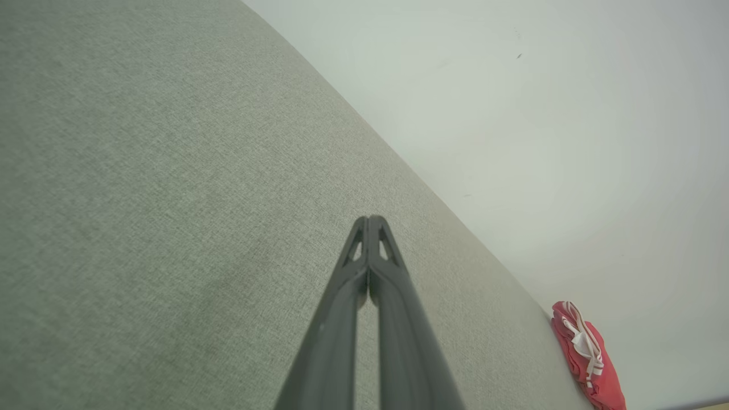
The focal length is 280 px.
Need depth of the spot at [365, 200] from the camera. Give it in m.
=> Somewhere near 0.296 meters.
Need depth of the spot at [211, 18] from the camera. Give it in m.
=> Somewhere near 0.304 meters.
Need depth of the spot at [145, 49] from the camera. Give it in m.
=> Somewhere near 0.208 meters.
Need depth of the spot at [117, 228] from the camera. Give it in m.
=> Somewhere near 0.136 meters.
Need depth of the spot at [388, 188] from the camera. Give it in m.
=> Somewhere near 0.350 meters.
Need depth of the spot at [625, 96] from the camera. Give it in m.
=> Somewhere near 0.502 meters.
